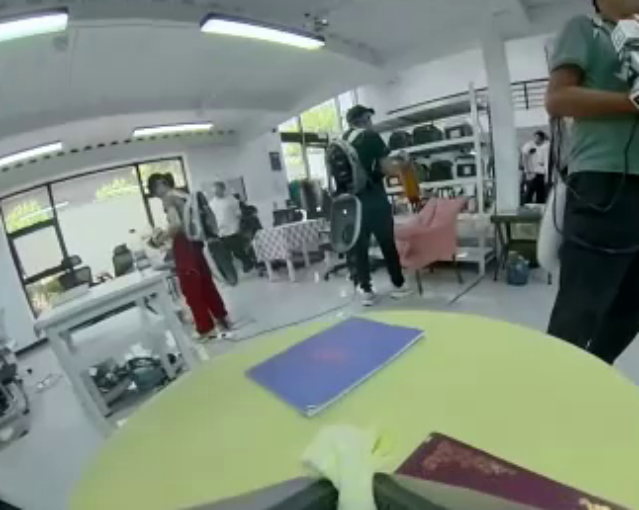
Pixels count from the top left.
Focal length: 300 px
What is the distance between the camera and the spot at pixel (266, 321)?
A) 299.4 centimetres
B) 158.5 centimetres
A
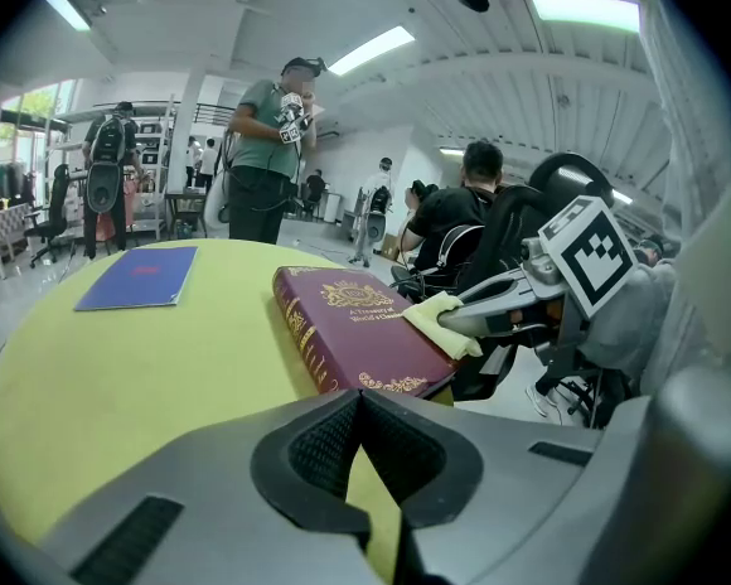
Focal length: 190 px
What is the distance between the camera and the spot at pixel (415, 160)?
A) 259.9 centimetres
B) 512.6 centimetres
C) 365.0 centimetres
C
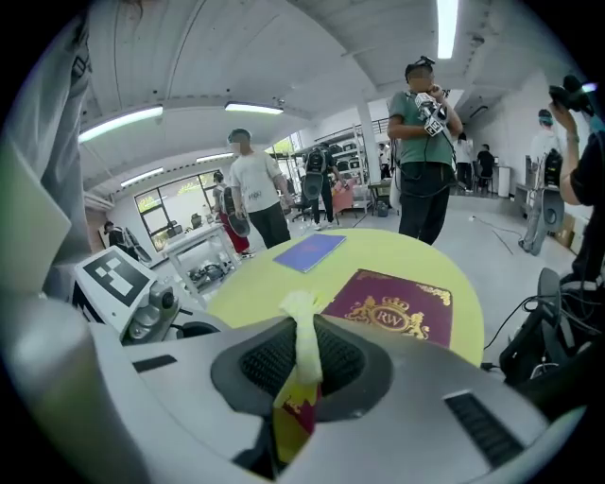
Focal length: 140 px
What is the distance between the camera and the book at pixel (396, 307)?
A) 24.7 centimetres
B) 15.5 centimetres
B
